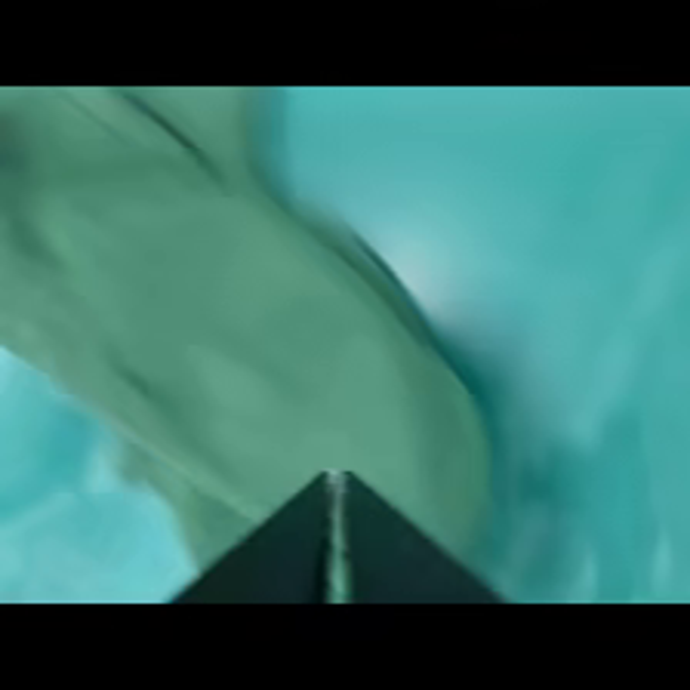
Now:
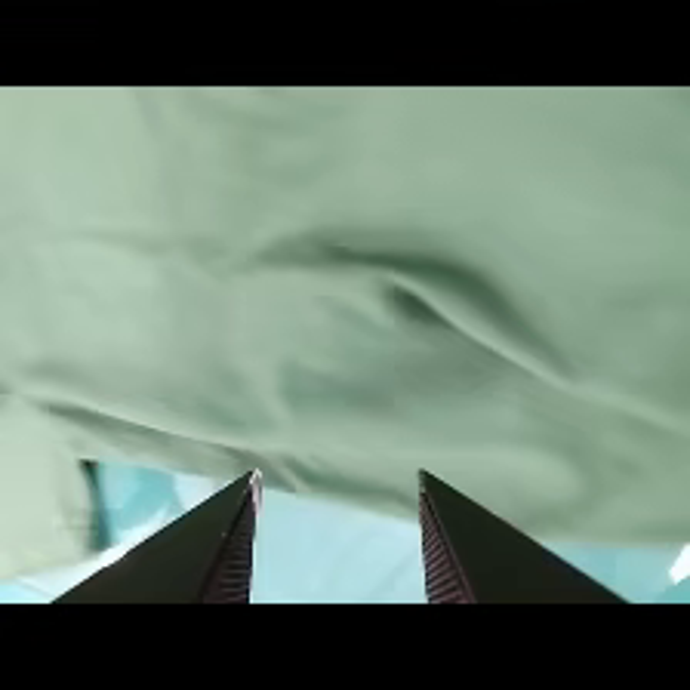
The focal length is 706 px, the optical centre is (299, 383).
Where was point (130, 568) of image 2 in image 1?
on the gripper
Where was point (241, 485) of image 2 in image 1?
on the gripper
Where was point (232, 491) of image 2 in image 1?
on the gripper
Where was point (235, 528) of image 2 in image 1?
on the gripper
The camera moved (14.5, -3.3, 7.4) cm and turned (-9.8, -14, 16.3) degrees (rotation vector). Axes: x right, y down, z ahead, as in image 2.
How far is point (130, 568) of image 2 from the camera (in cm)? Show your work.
In image 1: it moves with the camera, so can't triangulate
Estimated depth ≈ 11.3 cm
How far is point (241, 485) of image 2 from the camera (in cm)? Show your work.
In image 1: it moves with the camera, so can't triangulate
Estimated depth ≈ 15.6 cm
